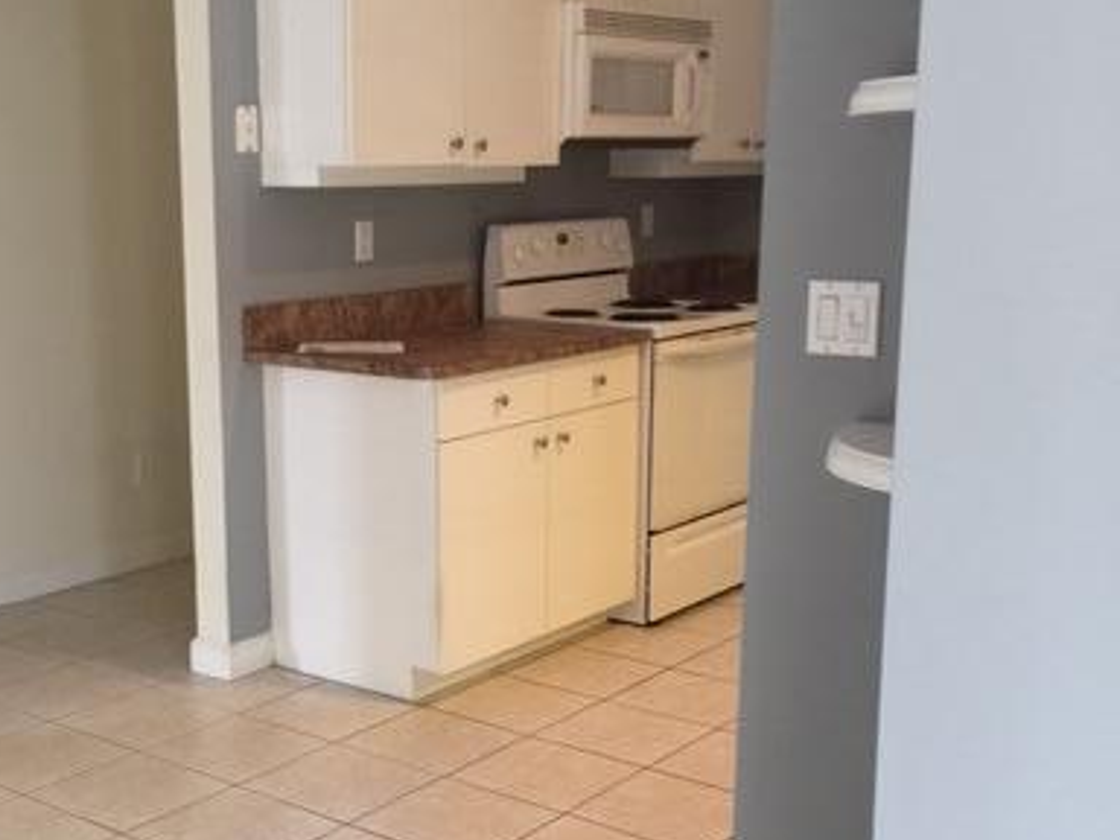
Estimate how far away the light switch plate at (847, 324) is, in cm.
239.4
